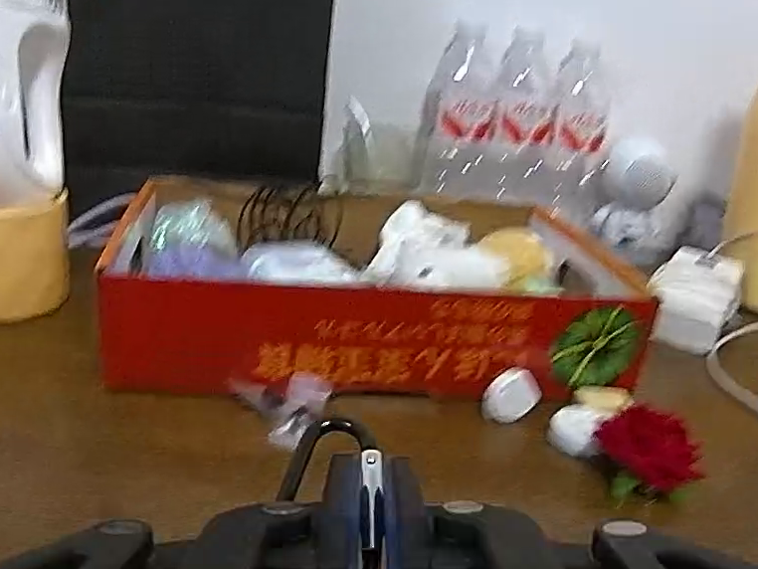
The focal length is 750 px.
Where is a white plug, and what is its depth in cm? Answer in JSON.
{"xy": [513, 397], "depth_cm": 41.1}
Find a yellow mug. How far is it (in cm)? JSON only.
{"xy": [1, 263], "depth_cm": 44.8}
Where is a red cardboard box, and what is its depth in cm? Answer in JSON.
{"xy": [369, 347], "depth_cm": 40.9}
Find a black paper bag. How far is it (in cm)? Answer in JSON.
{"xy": [200, 34], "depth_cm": 61.5}
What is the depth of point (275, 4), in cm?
61.1
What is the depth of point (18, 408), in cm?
36.6
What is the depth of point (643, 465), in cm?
34.4
